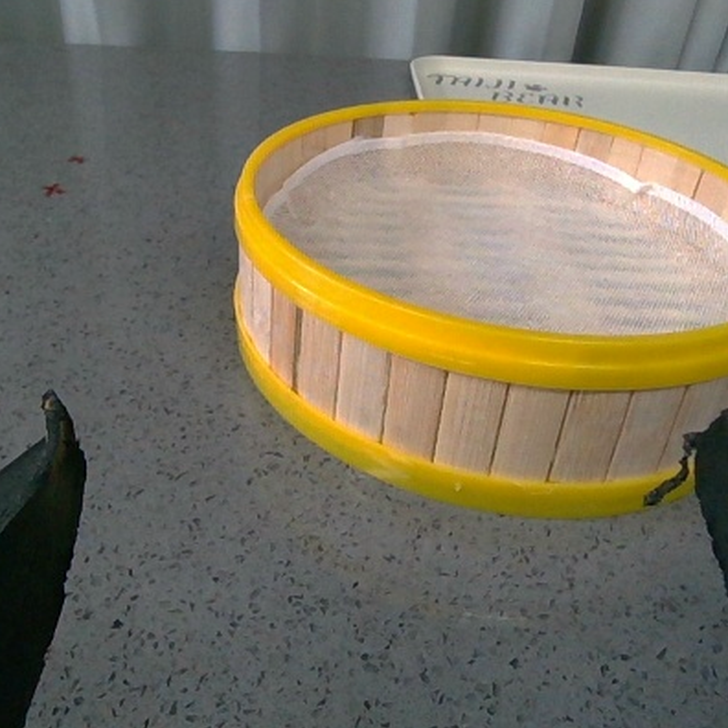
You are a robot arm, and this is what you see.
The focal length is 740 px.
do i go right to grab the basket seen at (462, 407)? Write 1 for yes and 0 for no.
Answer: 1
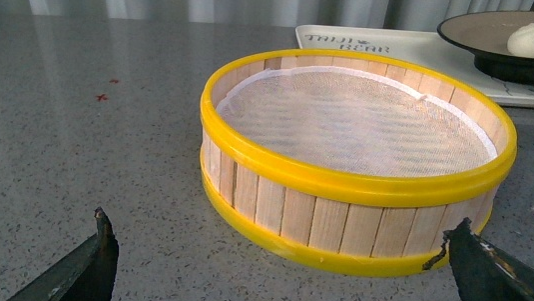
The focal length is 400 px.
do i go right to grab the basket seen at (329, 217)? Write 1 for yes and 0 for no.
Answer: 1
